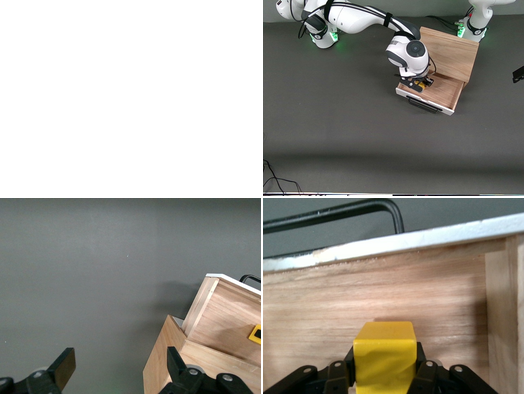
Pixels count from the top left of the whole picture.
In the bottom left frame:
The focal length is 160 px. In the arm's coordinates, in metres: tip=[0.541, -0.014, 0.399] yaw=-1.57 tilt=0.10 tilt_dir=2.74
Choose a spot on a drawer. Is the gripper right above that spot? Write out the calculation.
Drawer: pixel (229, 320)
Where the gripper would land: (133, 294)
Error right in the image ≈ 0.276 m
Error up in the image ≈ -0.059 m
Image right, in the arm's axes = (cos(yaw), sin(yaw)) = (cos(-1.57), sin(-1.57)) = (0.001, -1.000)
Image up, in the arm's axes = (-sin(yaw), cos(yaw)) = (1.000, 0.001)
Move = error right × image right + error up × image up = 0.276 × (0.001, -1.000) + (-0.059) × (1.000, 0.001) = (-0.059, -0.276) m
New position = tip + move = (0.541, -0.014) + (-0.059, -0.276) = (0.482, -0.290) m
Distance to move = √((-0.059)² + (-0.276)²) = 0.282 m
Lined up (within 0.02 m)? 0.282 ≥ 0.02, so no
